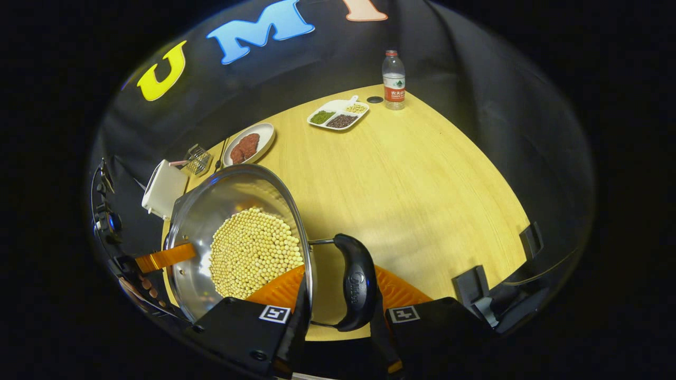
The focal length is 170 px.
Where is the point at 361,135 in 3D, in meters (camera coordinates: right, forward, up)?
(0.054, 0.389, 0.161)

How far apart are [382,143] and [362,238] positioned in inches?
9.50

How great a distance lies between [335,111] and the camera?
1.510 ft

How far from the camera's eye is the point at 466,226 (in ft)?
0.72

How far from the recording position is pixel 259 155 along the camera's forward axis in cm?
42.6

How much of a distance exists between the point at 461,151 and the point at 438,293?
0.32 m

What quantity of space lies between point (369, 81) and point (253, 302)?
2.562ft

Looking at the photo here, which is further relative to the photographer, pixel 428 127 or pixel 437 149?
pixel 428 127

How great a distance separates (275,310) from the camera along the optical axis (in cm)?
6.6

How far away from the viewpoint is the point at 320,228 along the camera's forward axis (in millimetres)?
287

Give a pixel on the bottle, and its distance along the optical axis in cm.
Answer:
(393, 79), 32.7 cm

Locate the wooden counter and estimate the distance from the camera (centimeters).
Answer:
(412, 174), 29.9 centimeters

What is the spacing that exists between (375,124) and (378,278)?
0.41 metres

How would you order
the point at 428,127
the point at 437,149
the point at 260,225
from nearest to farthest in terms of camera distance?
1. the point at 260,225
2. the point at 437,149
3. the point at 428,127

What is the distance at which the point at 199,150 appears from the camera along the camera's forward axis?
0.47m

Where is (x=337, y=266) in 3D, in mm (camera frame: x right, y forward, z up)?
(-3, 247, -131)

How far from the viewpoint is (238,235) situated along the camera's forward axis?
0.688 ft

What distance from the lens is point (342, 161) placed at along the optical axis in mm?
357

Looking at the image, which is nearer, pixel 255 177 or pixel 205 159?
pixel 255 177
